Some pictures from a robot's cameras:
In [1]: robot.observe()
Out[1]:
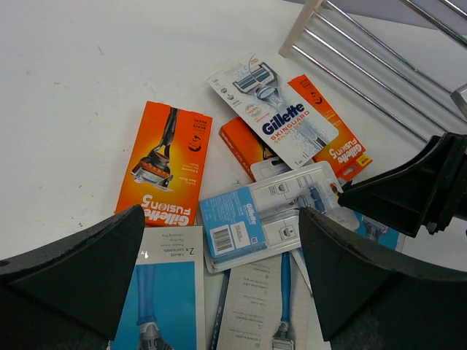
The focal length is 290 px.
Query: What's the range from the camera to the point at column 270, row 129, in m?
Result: Maybe 0.423 m.
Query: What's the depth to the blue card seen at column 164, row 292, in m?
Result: It's roughly 0.318 m from the lens.
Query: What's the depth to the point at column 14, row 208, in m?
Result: It's roughly 0.348 m from the lens.
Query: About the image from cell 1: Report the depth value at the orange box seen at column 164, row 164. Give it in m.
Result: The camera is 0.392 m from the orange box seen at column 164, row 164.
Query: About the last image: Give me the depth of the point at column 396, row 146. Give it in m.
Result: The point at column 396, row 146 sits about 0.548 m away.
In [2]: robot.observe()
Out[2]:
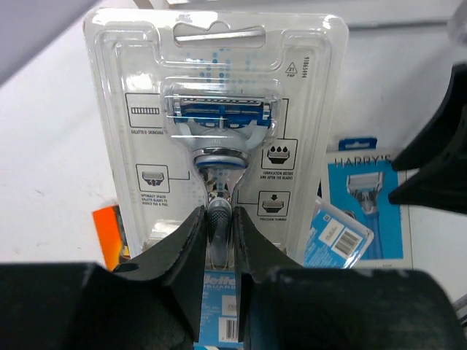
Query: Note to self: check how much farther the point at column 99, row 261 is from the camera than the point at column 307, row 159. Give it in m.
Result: By about 0.325 m.
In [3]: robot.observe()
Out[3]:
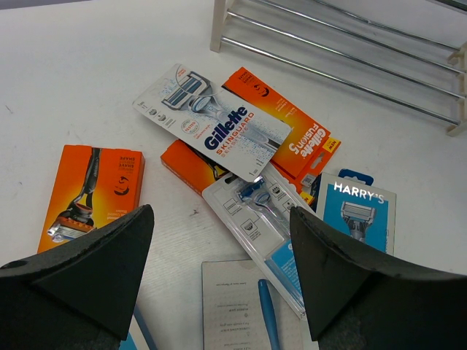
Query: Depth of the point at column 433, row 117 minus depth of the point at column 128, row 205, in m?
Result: Around 0.131 m deeper.
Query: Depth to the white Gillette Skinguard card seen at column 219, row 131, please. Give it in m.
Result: Maybe 0.380 m.
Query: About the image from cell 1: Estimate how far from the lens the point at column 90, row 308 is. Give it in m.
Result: It's 0.093 m away.
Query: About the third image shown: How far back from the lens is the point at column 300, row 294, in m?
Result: That's 0.318 m.
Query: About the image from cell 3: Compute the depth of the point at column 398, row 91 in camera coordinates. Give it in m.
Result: About 0.518 m from the camera.
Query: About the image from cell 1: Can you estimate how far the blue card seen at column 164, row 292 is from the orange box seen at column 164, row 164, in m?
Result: My estimate is 0.165 m.
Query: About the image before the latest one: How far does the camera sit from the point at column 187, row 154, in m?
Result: About 0.135 m.
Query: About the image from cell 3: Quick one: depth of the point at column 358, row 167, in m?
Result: Estimated at 0.451 m.
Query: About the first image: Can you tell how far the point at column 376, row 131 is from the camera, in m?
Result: Maybe 0.548 m.
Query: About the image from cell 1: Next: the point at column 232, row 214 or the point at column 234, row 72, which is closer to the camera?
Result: That would be the point at column 232, row 214.
